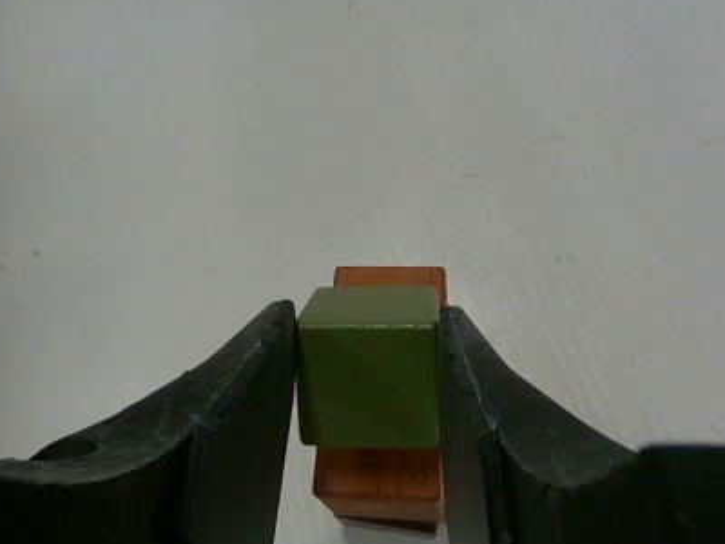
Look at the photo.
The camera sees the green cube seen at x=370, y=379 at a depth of 14.7 cm.
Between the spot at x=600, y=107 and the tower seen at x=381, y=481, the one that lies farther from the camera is the spot at x=600, y=107.
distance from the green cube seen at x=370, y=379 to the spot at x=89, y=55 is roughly 27.7 cm
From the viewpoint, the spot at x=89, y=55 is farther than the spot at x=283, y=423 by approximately 22.5 cm.
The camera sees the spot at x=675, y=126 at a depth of 28.4 cm.
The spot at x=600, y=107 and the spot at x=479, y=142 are 5.4 cm apart.
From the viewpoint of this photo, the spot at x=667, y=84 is 29.4 cm away.
